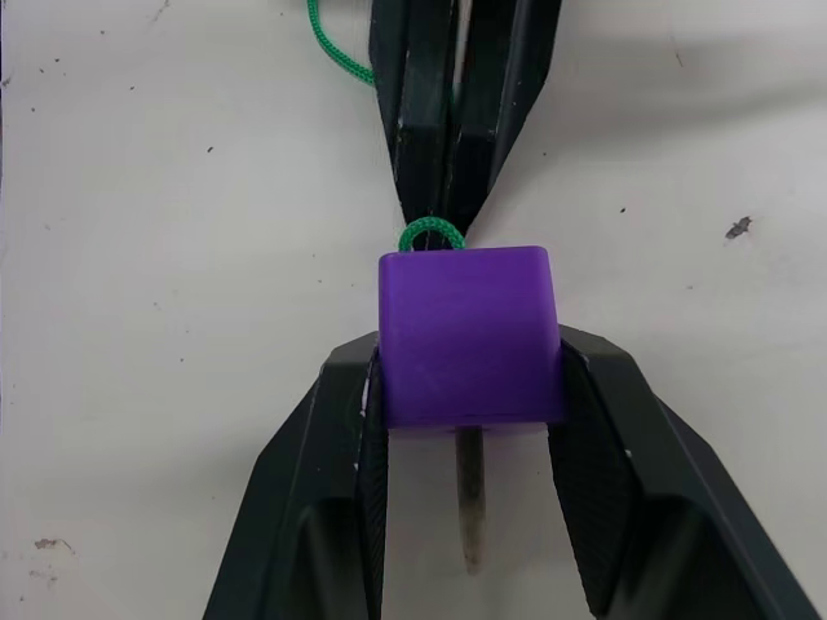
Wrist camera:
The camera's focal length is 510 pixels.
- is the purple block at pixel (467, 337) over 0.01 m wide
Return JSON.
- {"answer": true}
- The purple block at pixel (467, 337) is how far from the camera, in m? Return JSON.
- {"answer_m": 0.079}
